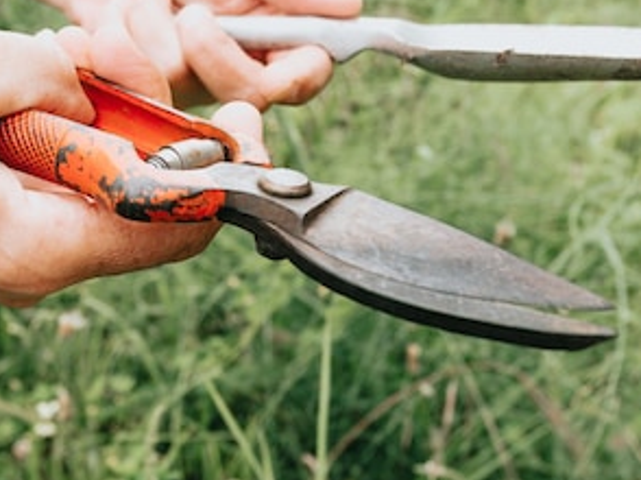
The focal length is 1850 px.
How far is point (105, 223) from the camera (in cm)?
59.1
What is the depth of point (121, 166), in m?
0.576
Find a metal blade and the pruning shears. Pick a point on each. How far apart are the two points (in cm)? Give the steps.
Metal blade: at (417, 267), depth ≈ 55.0 cm
Pruning shears: at (297, 219), depth ≈ 56.3 cm
Offset in the image plane ≈ 3.7 cm
Depth offset = 56.3 − 55.0 = 1.3 cm
Straight-line distance = √(offset in the image plane² + depth offset²) = √(3.7² + 1.3²) = 3.9 cm
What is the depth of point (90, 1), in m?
0.797
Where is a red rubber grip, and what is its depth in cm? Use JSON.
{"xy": [101, 169], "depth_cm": 58.0}
